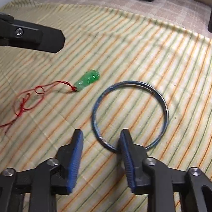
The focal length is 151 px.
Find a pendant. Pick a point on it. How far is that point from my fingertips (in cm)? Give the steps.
Where the fingertips would meet: at (102, 136), depth ≈ 12.9 cm
Pendant: at (87, 79), depth ≈ 16.1 cm
Ahead = object depth - fingertip depth = 16.1 - 12.9 = 3.2 cm
Right of the fingertips ≈ -1.6 cm
Down from the fingertips ≈ -5.3 cm
Straight-line distance = √(ahead² + right² + down²) = √(3.2² + (-1.6)² + (-5.3)²) = 6.4 cm
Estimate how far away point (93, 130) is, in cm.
13.3
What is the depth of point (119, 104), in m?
0.142
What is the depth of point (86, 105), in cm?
14.7
